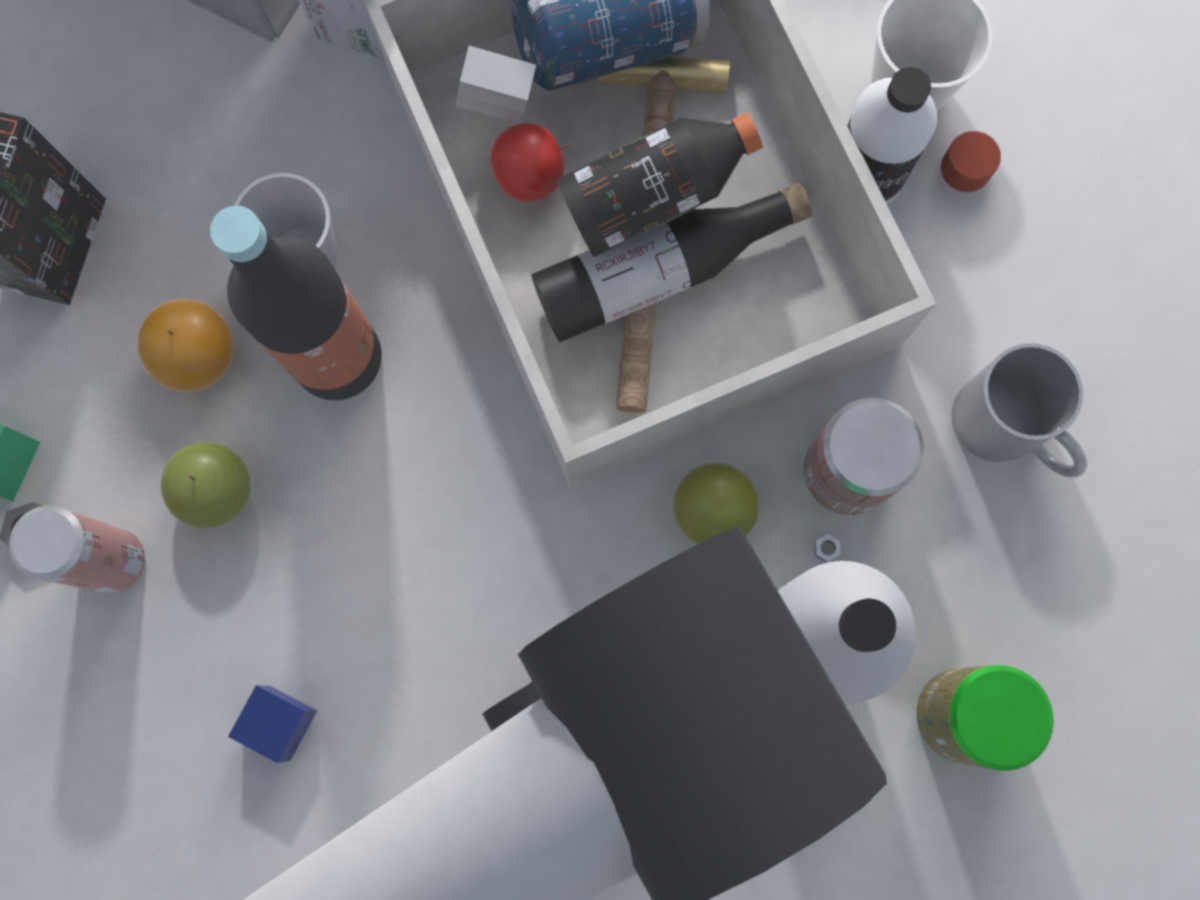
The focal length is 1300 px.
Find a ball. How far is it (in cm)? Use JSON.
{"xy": [715, 502], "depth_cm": 99.3}
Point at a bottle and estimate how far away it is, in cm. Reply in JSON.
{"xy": [659, 261], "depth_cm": 103.1}
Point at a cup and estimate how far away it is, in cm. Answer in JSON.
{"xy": [933, 42], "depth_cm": 110.2}
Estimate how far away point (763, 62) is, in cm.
109.2
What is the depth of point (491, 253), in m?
1.099
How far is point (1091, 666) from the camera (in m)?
1.035
